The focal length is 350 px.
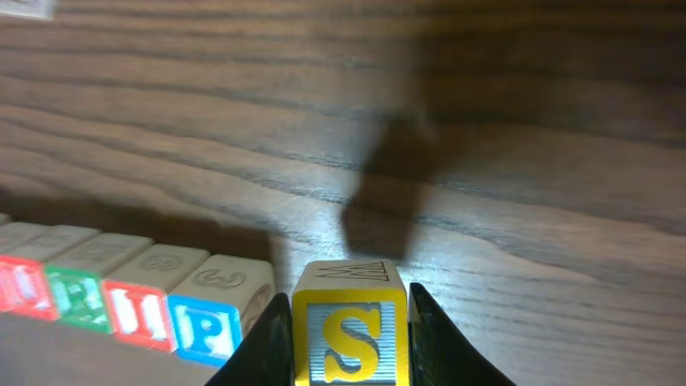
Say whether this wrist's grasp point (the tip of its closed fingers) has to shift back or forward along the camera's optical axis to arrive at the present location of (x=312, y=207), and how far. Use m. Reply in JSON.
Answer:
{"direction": "forward", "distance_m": 0.040}

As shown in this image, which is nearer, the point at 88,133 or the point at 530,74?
the point at 530,74

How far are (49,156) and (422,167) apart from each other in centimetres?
17.0

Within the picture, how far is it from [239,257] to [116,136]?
0.242 feet

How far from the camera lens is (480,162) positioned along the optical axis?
0.11m

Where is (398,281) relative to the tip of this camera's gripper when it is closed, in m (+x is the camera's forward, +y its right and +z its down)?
(-0.003, 0.016, -0.011)

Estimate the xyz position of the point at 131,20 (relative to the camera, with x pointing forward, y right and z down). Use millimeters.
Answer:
(128, -77, -63)

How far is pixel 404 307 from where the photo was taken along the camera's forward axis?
0.09 metres

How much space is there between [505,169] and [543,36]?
40 mm

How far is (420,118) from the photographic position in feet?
0.37

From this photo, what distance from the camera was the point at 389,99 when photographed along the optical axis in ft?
0.37

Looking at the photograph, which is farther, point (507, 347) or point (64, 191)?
point (64, 191)

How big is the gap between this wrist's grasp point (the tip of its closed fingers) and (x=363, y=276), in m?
0.01

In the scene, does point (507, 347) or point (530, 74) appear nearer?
point (530, 74)

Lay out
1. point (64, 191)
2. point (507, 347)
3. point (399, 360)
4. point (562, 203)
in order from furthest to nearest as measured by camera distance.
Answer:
point (64, 191)
point (507, 347)
point (562, 203)
point (399, 360)

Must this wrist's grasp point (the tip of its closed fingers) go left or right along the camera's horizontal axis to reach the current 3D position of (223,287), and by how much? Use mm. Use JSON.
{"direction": "left", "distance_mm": 44}

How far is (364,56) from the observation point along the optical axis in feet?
0.36

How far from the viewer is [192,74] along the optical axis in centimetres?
12.9

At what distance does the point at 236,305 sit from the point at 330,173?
58 millimetres

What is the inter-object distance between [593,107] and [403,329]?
83 millimetres

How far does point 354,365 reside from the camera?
3.40 inches

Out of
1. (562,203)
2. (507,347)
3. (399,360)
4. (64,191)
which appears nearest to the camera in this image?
(399,360)

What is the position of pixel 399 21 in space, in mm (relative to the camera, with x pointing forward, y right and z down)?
(105, 18, -52)

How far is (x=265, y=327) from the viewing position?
74 mm

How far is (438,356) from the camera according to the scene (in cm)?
6.5

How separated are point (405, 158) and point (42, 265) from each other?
15.2 cm

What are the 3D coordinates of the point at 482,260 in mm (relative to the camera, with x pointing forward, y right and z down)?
(123, 51, 24)
